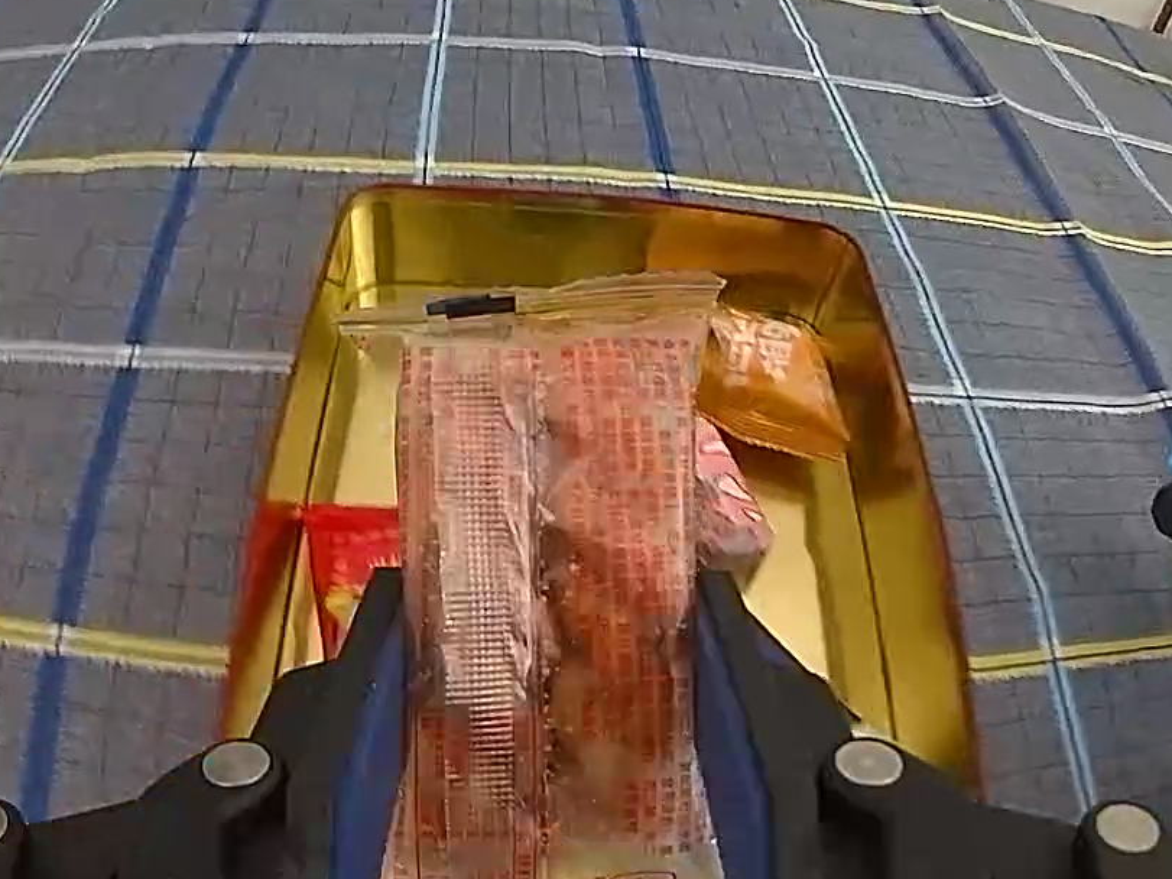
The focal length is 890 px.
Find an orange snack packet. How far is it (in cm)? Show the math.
Position in the image: (765, 383)
Edges: (763, 446), (793, 322)
Apparent span = √((793 − 763)² + (446 − 322)²) = 128 px
True span ≈ 4.1 cm
Distance = focal length × true span ÷ apparent span = 890 × 4.1 ÷ 128 = 28.5 cm
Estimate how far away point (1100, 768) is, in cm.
22.8
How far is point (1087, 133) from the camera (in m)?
0.469
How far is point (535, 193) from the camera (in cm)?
29.6
